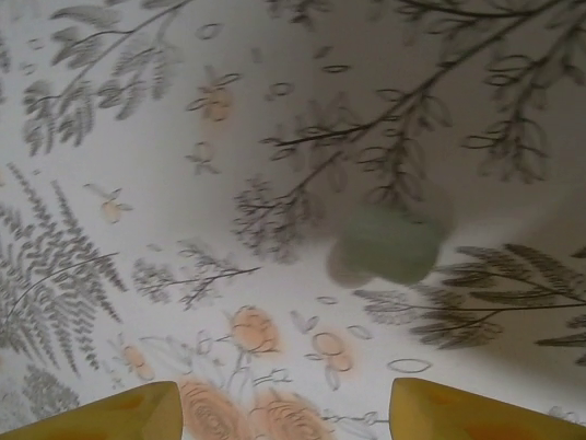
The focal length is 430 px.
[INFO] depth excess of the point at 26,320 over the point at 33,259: 0.029m.
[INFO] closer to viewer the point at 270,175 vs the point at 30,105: The point at 270,175.
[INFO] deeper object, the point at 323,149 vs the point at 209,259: The point at 209,259.
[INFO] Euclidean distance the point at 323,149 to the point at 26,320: 0.201m.
